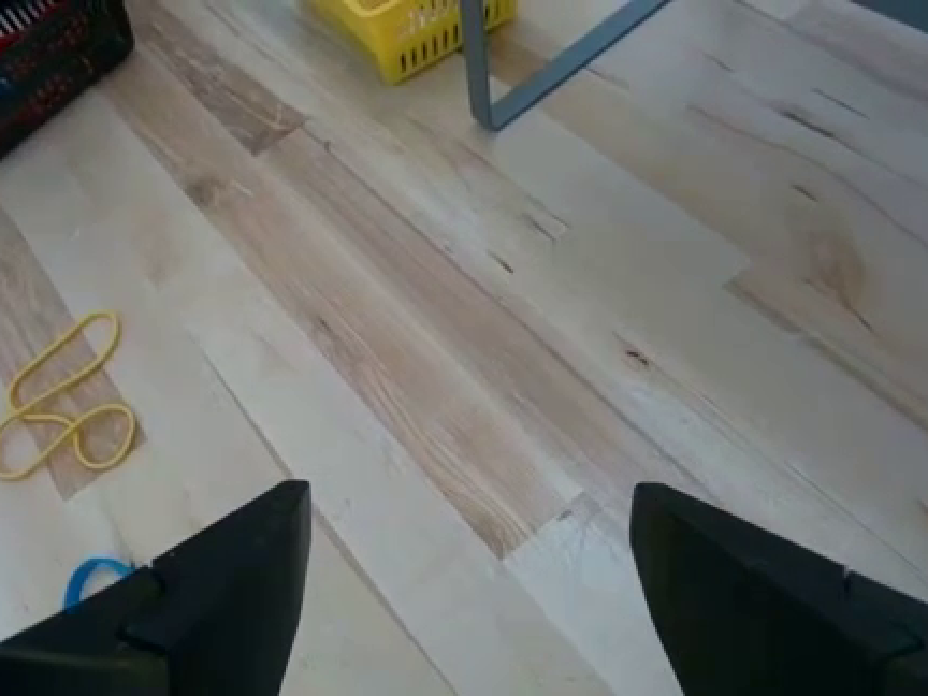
Question: How far must the fingertips go to be at the black basket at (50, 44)? I need it in inches.
Answer: about 17.1 inches

